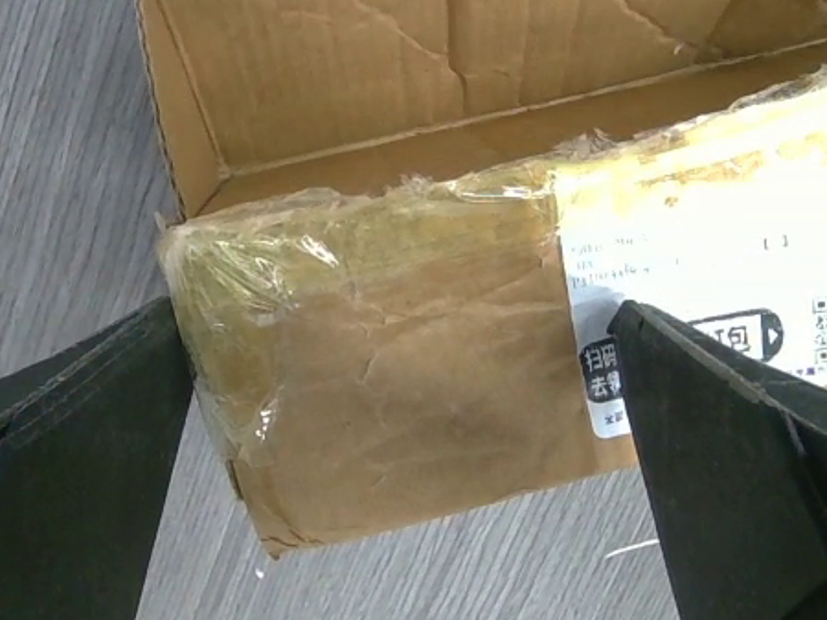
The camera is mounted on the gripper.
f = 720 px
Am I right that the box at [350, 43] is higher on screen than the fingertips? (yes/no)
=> Yes.
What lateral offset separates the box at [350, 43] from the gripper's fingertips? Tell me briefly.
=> 13 mm left, more or less.
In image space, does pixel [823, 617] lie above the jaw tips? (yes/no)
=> No.
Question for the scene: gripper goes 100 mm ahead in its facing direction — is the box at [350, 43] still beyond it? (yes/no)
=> No.
